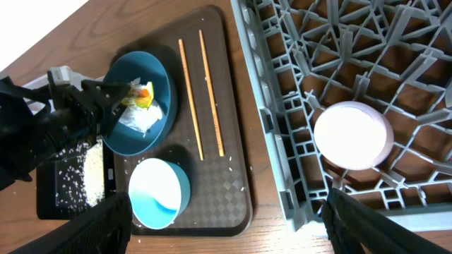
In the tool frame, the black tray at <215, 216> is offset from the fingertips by 1.5 centimeters left, 22.9 centimeters down and 21.7 centimeters forward.
